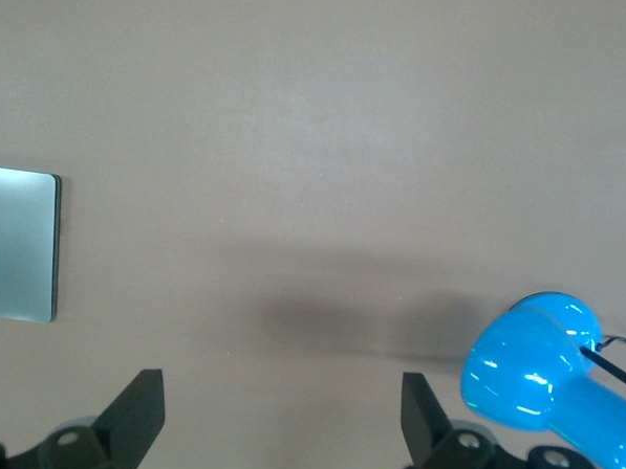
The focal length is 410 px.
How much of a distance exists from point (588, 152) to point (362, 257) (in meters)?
0.329

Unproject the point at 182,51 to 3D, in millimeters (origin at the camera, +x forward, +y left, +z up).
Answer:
(526, 170, 239)

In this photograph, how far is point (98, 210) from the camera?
0.557 meters

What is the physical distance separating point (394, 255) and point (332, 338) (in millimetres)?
146

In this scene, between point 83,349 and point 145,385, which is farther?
point 83,349

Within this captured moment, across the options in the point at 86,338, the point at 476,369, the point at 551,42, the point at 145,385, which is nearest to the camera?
the point at 145,385

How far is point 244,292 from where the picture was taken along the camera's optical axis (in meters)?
0.567

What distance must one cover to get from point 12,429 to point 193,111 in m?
0.547

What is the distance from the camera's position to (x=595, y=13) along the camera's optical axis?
0.506 m

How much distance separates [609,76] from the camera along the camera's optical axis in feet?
1.691

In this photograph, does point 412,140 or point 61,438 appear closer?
point 61,438

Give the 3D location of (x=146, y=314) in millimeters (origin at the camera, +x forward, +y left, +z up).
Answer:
(575, 237, -114)

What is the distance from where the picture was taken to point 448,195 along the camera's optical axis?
54.2 centimetres

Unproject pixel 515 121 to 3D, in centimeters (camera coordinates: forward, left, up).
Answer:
(52.6, -26.5, 14.8)

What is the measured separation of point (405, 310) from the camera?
0.564 meters

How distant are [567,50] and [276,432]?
65.5 cm

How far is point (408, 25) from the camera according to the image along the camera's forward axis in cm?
51.4

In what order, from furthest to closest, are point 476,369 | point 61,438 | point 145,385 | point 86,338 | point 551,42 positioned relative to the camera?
point 86,338
point 551,42
point 476,369
point 145,385
point 61,438

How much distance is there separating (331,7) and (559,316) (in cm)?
50.9

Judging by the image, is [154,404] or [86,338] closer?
[154,404]

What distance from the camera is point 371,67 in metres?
0.522

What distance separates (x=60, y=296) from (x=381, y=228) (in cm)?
46.4

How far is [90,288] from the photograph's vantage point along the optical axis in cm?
57.2
